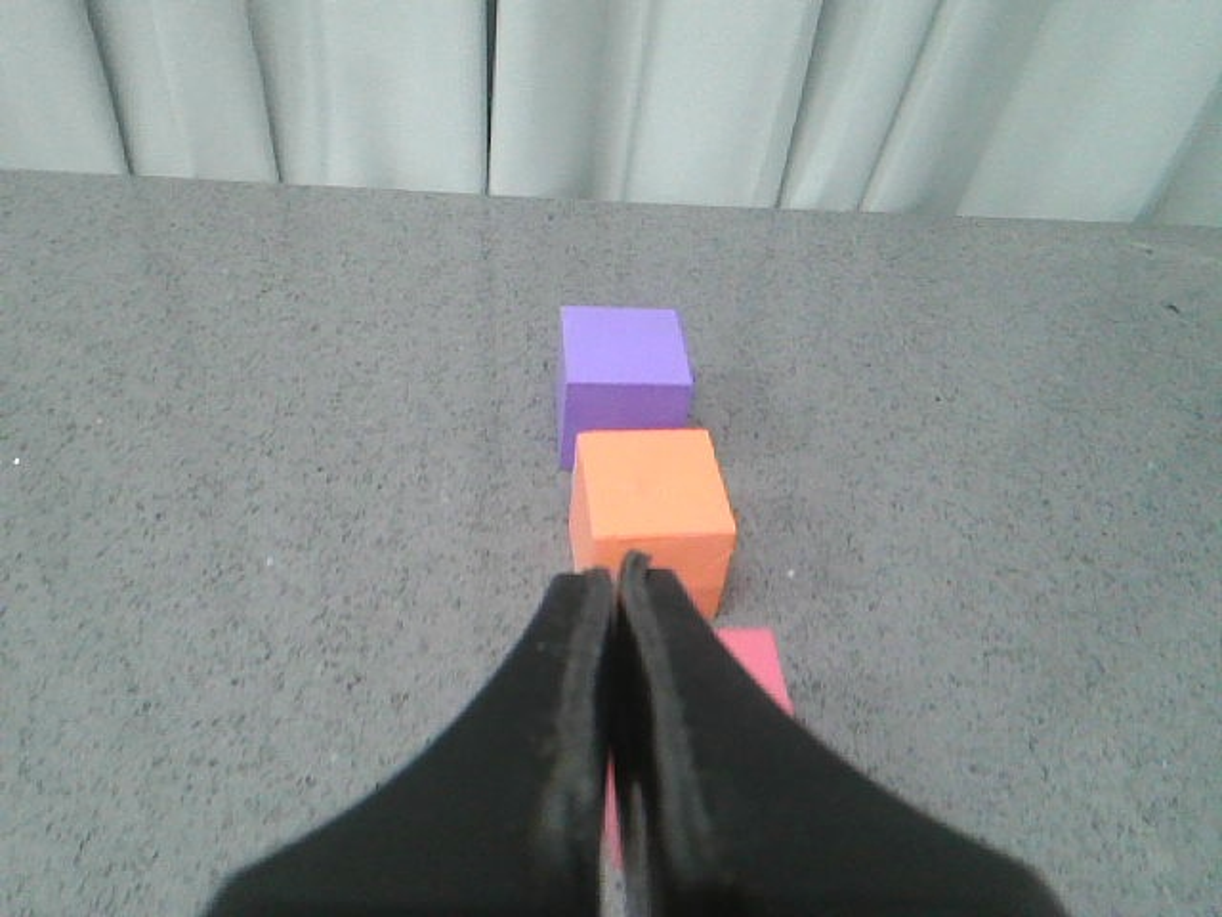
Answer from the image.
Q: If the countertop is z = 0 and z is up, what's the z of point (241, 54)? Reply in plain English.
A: It's 0.088m up.
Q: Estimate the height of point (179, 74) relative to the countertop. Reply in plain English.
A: Its height is 0.075m.
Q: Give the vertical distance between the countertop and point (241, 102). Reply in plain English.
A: Its height is 0.058m.
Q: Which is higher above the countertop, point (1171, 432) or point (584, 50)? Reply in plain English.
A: Point (584, 50) is higher.
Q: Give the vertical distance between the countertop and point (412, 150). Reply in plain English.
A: It's 0.031m up.
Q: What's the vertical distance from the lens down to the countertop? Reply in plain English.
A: It's 0.348m up.
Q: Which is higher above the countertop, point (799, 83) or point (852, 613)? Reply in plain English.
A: It's point (799, 83).
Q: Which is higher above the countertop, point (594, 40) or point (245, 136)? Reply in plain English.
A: Point (594, 40) is higher.
